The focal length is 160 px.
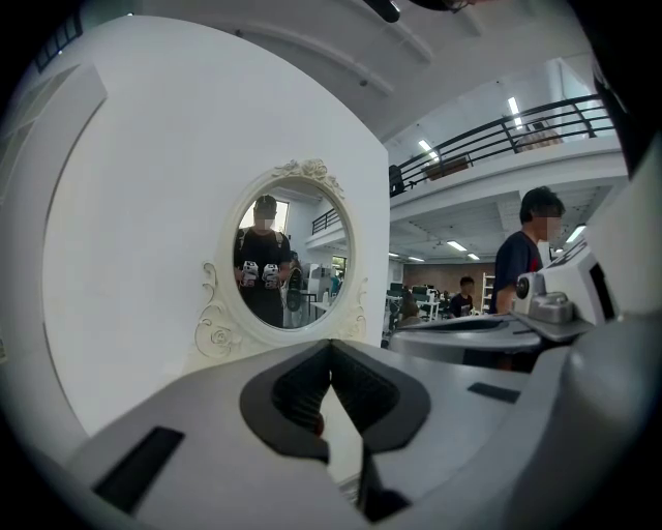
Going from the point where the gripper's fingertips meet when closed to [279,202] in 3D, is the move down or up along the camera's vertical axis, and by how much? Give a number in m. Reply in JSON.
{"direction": "up", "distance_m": 0.275}

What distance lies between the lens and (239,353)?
16.52 inches

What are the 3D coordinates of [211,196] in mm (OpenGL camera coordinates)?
(-367, 209, -389)

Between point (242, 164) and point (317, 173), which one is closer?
point (242, 164)

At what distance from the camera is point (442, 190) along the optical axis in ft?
6.690

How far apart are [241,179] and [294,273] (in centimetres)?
37.0

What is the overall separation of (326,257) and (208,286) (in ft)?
1.393

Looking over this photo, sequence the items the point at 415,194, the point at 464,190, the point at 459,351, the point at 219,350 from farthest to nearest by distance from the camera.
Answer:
the point at 415,194, the point at 464,190, the point at 219,350, the point at 459,351

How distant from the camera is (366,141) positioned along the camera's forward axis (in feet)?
2.518

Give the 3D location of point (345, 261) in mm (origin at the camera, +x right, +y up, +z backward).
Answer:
(65, 11, -672)

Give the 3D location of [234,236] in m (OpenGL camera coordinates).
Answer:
(-0.292, 0.083, -0.424)

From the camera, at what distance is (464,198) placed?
1.734m

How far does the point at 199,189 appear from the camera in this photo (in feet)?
1.211

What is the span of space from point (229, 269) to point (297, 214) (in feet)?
1.004

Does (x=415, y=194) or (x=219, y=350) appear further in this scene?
(x=415, y=194)

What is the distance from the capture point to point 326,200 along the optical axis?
2.070ft

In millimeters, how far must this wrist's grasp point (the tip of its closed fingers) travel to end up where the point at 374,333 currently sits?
727

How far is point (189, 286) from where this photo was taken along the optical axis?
14.06 inches

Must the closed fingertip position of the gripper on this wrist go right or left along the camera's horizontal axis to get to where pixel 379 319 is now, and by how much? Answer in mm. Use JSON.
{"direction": "right", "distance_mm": 238}

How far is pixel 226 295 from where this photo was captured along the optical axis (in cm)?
40.9

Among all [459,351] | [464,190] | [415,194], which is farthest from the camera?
[415,194]

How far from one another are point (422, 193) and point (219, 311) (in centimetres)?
299.8

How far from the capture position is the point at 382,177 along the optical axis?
2.703 ft

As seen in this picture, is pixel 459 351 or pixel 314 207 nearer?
pixel 459 351

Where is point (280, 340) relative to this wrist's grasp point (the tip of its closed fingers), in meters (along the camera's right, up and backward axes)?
(-0.179, -0.207, -0.379)

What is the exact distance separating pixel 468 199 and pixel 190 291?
2.879 meters

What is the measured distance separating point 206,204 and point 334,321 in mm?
604
